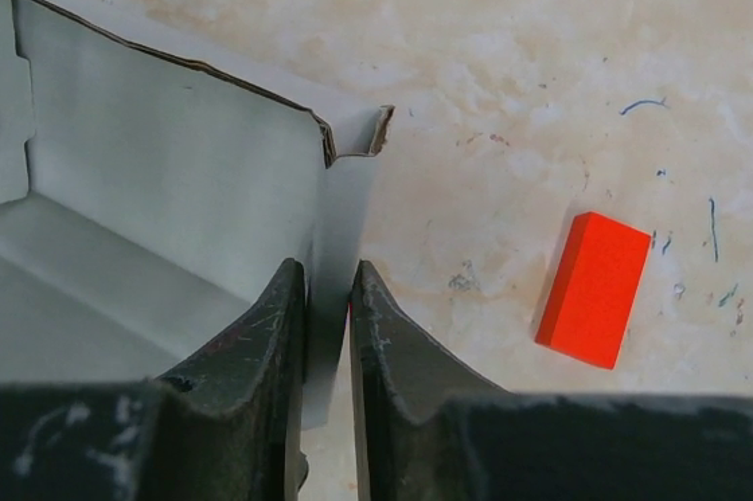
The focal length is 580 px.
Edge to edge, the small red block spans 2.6 cm.
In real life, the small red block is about 5.0 cm long.
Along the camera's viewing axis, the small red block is 19.9 cm out.
